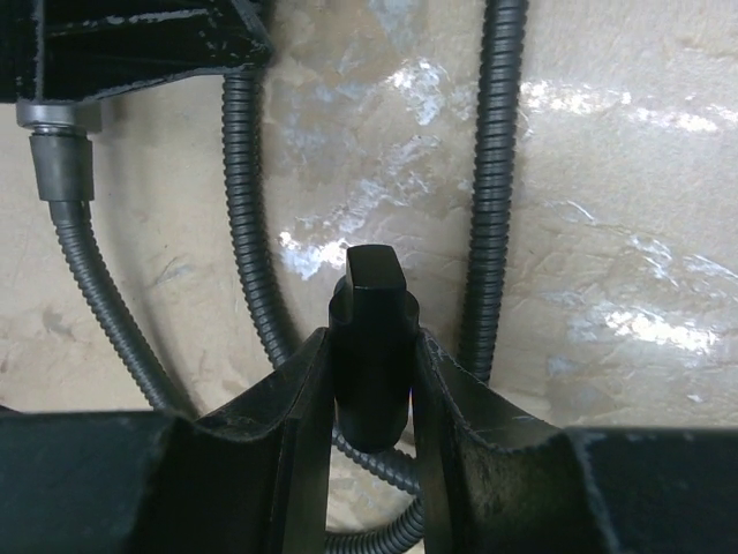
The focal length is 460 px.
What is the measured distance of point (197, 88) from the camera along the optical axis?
18.9 centimetres

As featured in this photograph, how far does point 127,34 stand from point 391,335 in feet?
0.379

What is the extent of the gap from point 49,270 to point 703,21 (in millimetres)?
303

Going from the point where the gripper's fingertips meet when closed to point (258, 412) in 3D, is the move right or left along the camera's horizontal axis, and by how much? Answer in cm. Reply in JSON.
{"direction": "left", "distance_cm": 2.0}

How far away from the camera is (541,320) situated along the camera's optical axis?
16.9 cm

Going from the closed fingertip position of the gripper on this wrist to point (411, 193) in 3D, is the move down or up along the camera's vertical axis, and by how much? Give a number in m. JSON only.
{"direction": "up", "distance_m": 0.052}

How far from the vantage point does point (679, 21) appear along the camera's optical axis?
0.135 meters

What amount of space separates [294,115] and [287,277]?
6.7cm

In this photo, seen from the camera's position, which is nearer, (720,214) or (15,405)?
(720,214)

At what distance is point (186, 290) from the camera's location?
216mm

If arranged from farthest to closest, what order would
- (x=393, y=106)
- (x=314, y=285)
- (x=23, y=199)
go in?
(x=23, y=199), (x=314, y=285), (x=393, y=106)

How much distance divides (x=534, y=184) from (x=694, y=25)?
0.063 meters

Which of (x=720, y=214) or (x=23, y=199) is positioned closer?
(x=720, y=214)

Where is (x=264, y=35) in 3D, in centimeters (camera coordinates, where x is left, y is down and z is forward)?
(4.0, -8.8, 15.9)

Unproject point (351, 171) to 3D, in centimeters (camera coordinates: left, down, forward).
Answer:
(1.1, -4.4, 17.7)

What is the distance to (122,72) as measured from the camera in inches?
5.35

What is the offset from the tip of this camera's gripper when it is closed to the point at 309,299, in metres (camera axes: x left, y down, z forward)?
(0.028, -0.011, 0.048)

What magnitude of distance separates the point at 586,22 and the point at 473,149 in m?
0.051

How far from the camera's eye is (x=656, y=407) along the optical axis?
0.164 meters

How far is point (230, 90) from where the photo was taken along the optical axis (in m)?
0.172

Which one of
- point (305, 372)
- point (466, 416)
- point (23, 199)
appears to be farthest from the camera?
point (23, 199)

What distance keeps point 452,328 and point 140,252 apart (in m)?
0.154

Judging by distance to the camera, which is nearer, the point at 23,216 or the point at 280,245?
the point at 280,245

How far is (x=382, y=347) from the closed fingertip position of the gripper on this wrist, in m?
0.026

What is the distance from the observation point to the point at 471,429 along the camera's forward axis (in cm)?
6.9

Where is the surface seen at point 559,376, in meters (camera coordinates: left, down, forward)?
(-0.069, 0.035, 0.172)

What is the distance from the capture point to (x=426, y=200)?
6.74 inches
